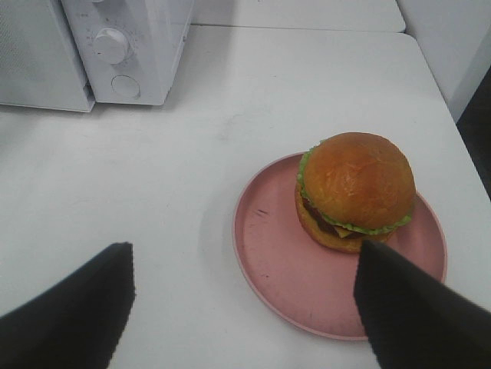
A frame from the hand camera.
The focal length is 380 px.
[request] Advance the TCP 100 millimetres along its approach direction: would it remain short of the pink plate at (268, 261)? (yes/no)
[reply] yes
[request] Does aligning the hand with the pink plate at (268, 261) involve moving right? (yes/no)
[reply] yes
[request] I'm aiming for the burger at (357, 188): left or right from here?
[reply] right
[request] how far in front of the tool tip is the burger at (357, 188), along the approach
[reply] roughly 0.18 metres
